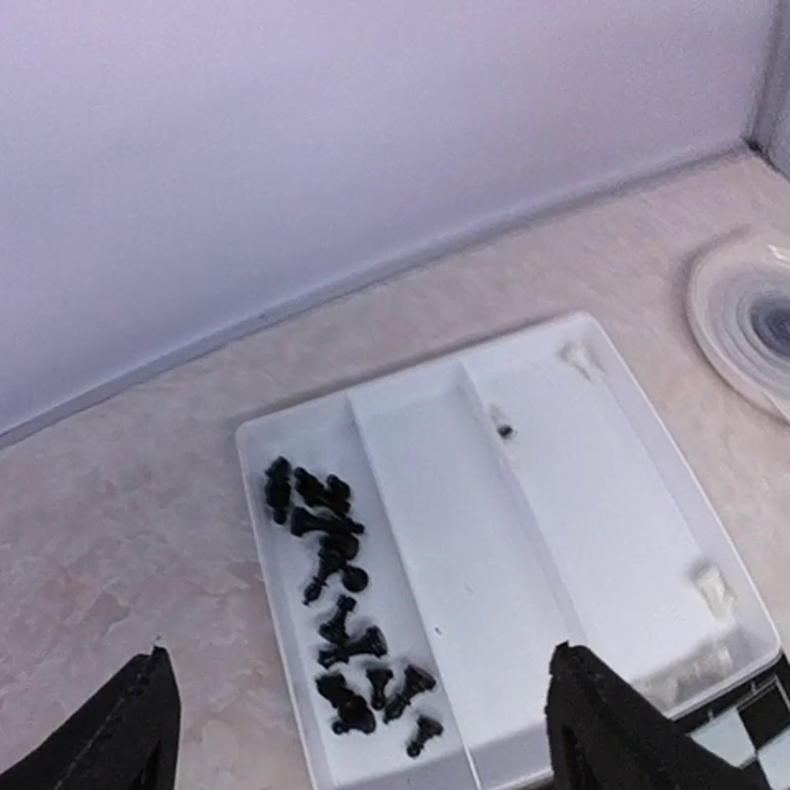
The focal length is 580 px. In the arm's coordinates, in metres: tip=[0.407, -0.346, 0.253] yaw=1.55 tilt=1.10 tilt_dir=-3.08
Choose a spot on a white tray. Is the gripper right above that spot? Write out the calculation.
White tray: at (571, 527)
Going straight down, the gripper lands at: (429, 738)
Error right in the picture ≈ 0.098 m
Error up in the picture ≈ 0.121 m
Picture right, in the arm's axes = (cos(yaw), sin(yaw)) = (cos(1.55), sin(1.55)) = (0.021, 1.000)
Picture up, in the arm's axes = (-sin(yaw), cos(yaw)) = (-1.000, 0.021)
Move = error right × picture right + error up × picture up = 0.098 × (0.021, 1.000) + 0.121 × (-1.000, 0.021) = (-0.119, 0.101) m
New position = tip + move = (0.407, -0.346) + (-0.119, 0.101) = (0.288, -0.245) m
Distance to move = √((-0.119)² + 0.101²) = 0.156 m
Lined up (within 0.02 m)? 0.156 ≥ 0.02, so no
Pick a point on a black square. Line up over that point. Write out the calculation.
Black square: at (766, 716)
Going straight down, the gripper lands at: (429, 738)
Error right in the picture ≈ 0.195 m
Error up in the picture ≈ -0.024 m, ignoring height (the point only appears above the landing spot because of the viewpoint)
Picture right, in the arm's axes = (cos(yaw), sin(yaw)) = (cos(1.55), sin(1.55)) = (0.021, 1.000)
Picture up, in the arm's axes = (-sin(yaw), cos(yaw)) = (-1.000, 0.021)
Move = error right × picture right + error up × picture up = 0.195 × (0.021, 1.000) + (-0.024) × (-1.000, 0.021) = (0.028, 0.194) m
New position = tip + move = (0.407, -0.346) + (0.028, 0.194) = (0.435, -0.152) m
Distance to move = √(0.028² + 0.194²) = 0.196 m
Lined up already (within 0.02 m)? 0.196 ≥ 0.02, so no
